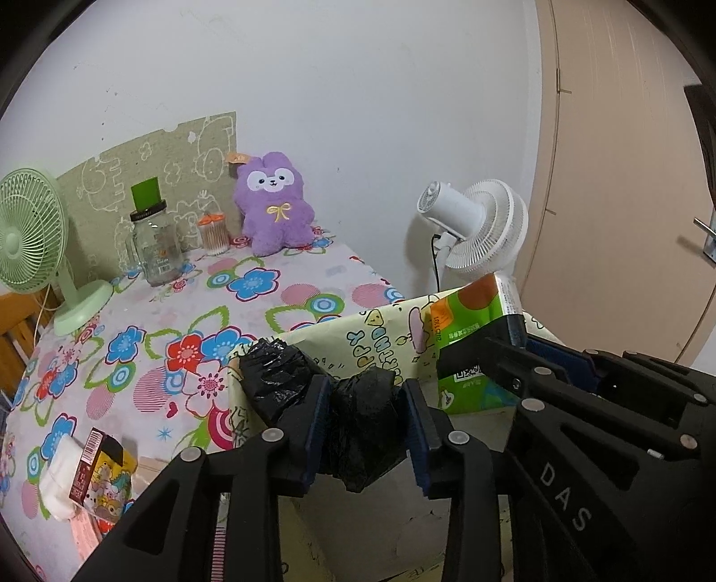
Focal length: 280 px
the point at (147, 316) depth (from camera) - 33 centimetres
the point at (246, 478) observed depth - 6 centimetres
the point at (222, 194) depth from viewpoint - 50 centimetres
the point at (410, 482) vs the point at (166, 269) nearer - the point at (410, 482)
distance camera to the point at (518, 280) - 110 centimetres
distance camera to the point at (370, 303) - 35 centimetres
